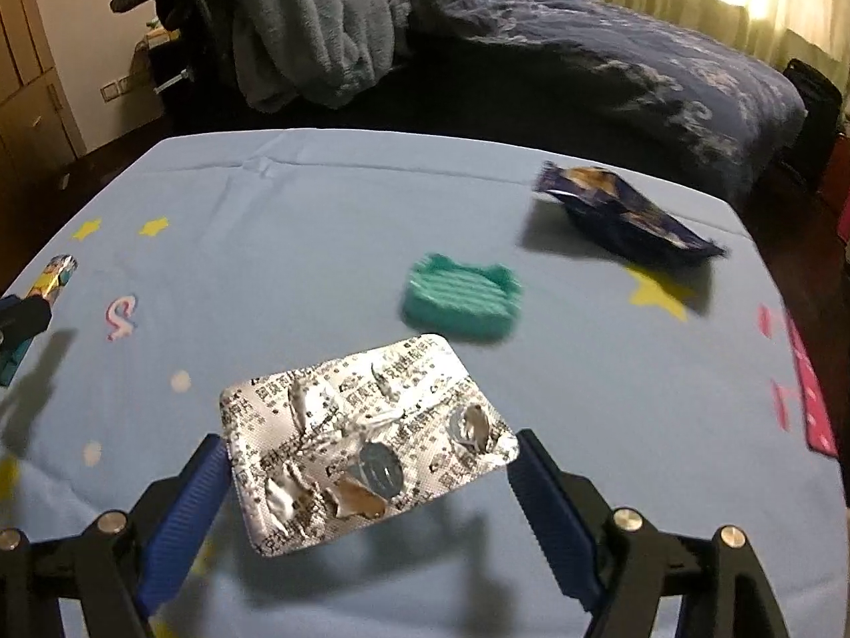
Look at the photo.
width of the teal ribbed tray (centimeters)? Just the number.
5.3
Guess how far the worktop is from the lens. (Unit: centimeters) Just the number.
25.6
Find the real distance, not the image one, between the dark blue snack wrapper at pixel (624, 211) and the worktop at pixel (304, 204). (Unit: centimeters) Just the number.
19.9
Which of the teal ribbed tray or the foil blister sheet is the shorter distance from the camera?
foil blister sheet
